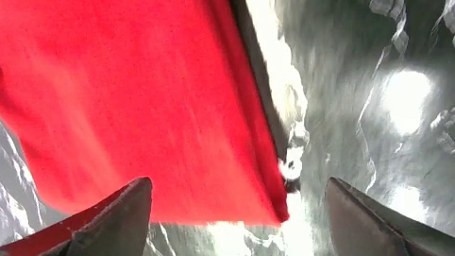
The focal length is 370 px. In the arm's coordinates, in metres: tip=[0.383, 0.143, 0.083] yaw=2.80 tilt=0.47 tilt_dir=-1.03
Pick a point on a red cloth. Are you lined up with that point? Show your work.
Red cloth: at (88, 20)
Where the gripper would land: (286, 106)
Offset right in the image ~ -0.097 m
Offset up in the image ~ 0.047 m
Image right, in the arm's axes = (cos(yaw), sin(yaw)) = (cos(2.80), sin(2.80)) = (-0.942, 0.335)
Image up, in the arm's axes = (-sin(yaw), cos(yaw)) = (-0.335, -0.942)
Move = offset right * image right + offset up * image up = -0.097 * (-0.942, 0.335) + 0.047 * (-0.335, -0.942) = (0.076, -0.077) m
Goal = tip + move = (0.383, 0.143) + (0.076, -0.077) = (0.459, 0.066) m
Length of the move = sqrt(0.076**2 + (-0.077)**2) = 0.108 m
Lined up (within 0.02 m)? 0.108 >= 0.02, so no
